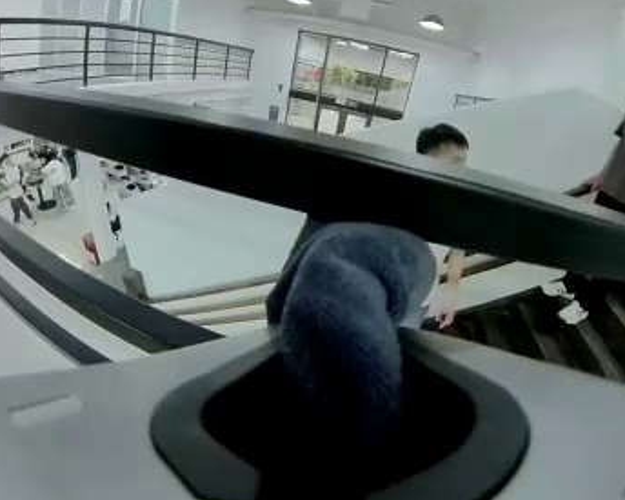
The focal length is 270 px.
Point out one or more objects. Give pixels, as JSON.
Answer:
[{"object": "cloth", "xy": [347, 277]}, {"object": "handrail", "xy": [525, 215]}]

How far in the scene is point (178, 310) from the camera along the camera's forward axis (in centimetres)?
278.1

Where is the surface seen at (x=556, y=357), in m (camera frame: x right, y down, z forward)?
(1.372, 0.701, 1.238)

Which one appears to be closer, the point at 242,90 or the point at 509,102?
the point at 509,102

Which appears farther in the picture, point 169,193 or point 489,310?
point 169,193

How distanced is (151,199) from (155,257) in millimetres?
607

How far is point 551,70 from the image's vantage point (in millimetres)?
2215

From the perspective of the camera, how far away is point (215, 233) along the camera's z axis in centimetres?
216.3

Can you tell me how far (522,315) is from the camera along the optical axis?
5.047ft

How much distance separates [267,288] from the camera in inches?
87.86

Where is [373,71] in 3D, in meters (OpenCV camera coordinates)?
(1.585, -4.814, 6.351)

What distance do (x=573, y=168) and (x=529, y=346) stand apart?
45.76 inches

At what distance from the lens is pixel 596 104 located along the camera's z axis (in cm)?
99.3

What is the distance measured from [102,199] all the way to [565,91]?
5588 millimetres

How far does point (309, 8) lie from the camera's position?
5.306 metres

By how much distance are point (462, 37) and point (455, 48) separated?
1.168ft

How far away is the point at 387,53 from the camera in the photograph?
5989mm

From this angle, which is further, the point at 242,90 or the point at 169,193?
the point at 242,90
